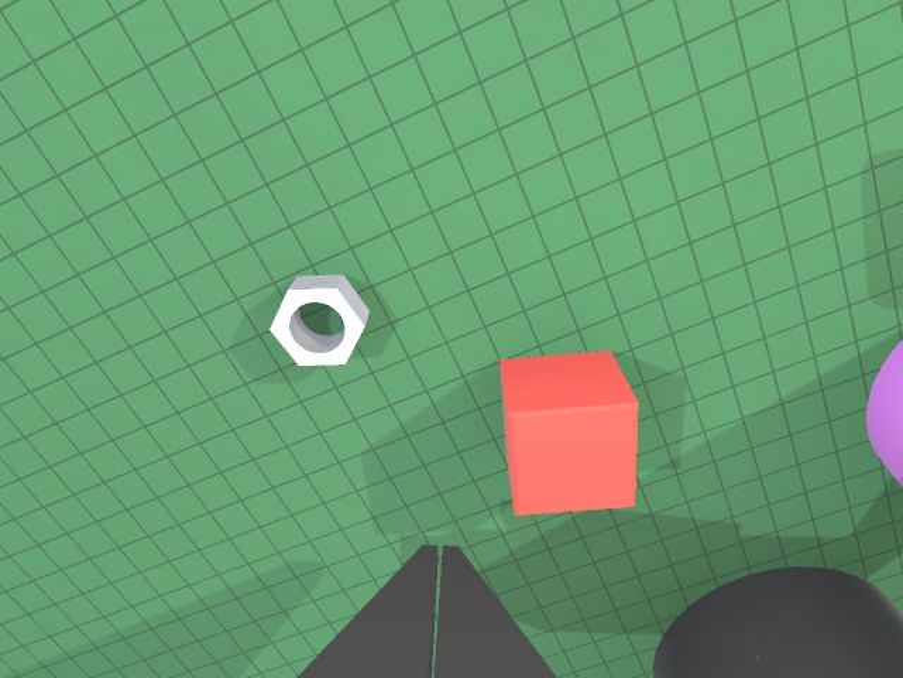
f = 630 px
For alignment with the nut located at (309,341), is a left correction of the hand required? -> Yes
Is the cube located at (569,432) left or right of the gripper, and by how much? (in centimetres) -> Right by 2.8 centimetres
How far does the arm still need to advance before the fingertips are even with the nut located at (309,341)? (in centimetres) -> 2.3 centimetres
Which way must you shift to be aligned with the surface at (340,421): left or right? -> Left
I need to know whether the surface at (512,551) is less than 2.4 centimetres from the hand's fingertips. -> No
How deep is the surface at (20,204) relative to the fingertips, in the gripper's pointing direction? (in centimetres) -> 2.7 centimetres
